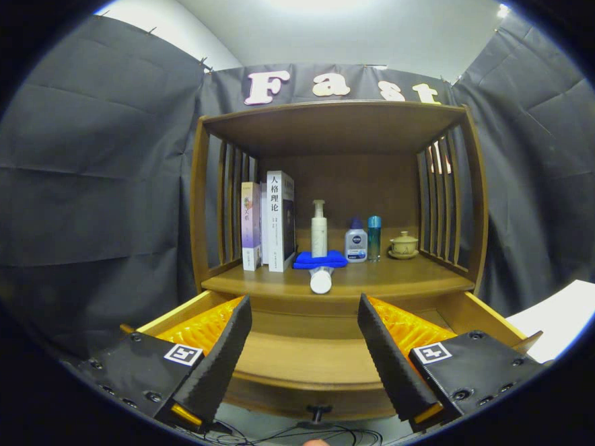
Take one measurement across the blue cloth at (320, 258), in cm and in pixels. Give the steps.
Real size ≈ 12.2 cm
Edge pixels: (295, 260), (345, 258)
Size in the image = √((345 - 295)² + (260 - 258)²) = 50 px
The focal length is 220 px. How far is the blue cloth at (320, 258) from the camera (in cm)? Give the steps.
Distance = focal length · real size / size in the image = 220 · 12.2 / 50 = 53.7 cm
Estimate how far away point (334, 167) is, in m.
0.681
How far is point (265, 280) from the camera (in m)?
0.424
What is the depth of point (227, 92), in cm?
111.0
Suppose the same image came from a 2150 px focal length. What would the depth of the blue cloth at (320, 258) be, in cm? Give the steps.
Distance = focal length · real size / size in the image = 2150 · 12.2 / 50 = 524.6 cm
